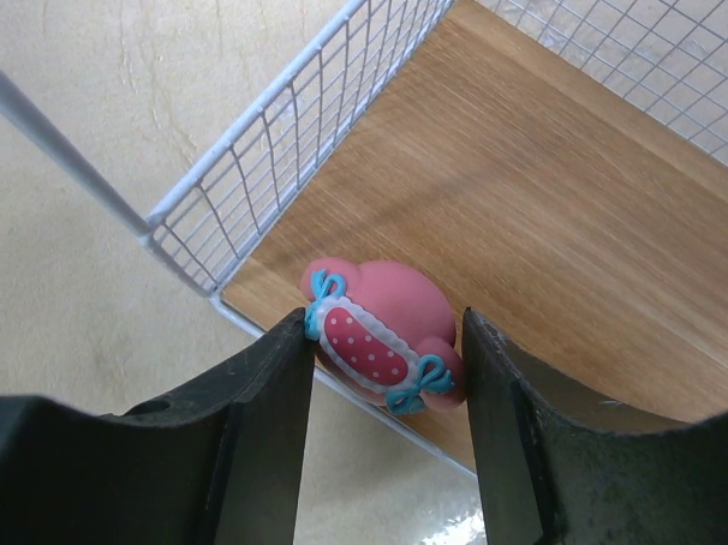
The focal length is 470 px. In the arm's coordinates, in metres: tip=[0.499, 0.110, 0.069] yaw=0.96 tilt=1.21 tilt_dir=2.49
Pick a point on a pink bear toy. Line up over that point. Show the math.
Pink bear toy: at (380, 319)
Spot straight below the gripper: (389, 320)
Gap right in the picture ≈ -0.005 m
Gap up in the picture ≈ -0.006 m
Picture right, in the arm's axes = (cos(yaw), sin(yaw)) = (cos(0.96), sin(0.96)) = (0.574, 0.819)
Picture up, in the arm's axes = (-sin(yaw), cos(yaw)) = (-0.819, 0.574)
Move = gap right · picture right + gap up · picture up = -0.005 · (0.574, 0.819) + (-0.006) · (-0.819, 0.574) = (0.002, -0.008) m
Target = tip + move = (0.499, 0.110) + (0.002, -0.008) = (0.501, 0.102) m
Length of the move = √(0.002² + (-0.008)²) = 0.008 m
Lined up to begin with (within 0.02 m)? 0.008 < 0.02, so yes
